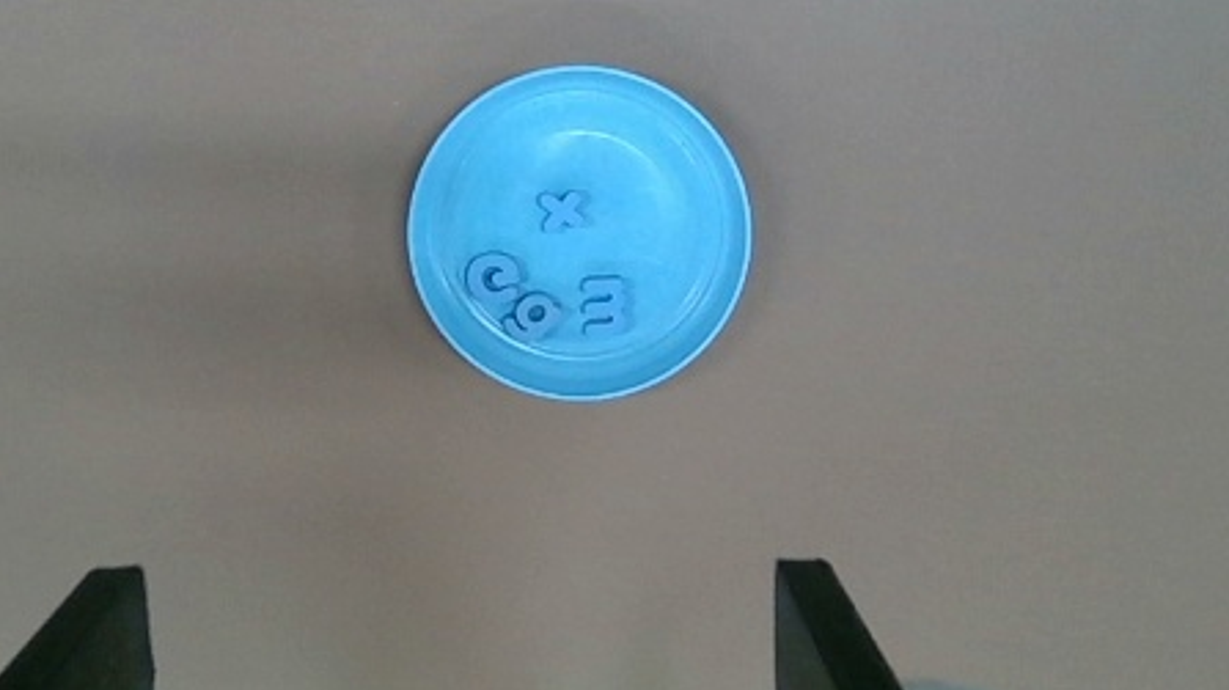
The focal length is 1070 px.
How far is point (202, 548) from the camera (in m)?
0.689
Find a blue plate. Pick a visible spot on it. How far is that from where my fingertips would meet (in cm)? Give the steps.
Where the fingertips would meet: pixel (461, 581), depth ≈ 16.4 cm
Blue plate: pixel (576, 210), depth ≈ 62.8 cm
Ahead = object depth − fingertip depth = 62.8 − 16.4 = 46.4 cm
Right of the fingertips ≈ 3.7 cm
Down from the fingertips ≈ -5.0 cm
Straight-line distance = √(ahead² + right² + down²) = √(46.4² + 3.7² + (-5.0)²) = 46.8 cm
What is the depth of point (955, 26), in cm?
60.2
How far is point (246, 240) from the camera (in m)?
0.648
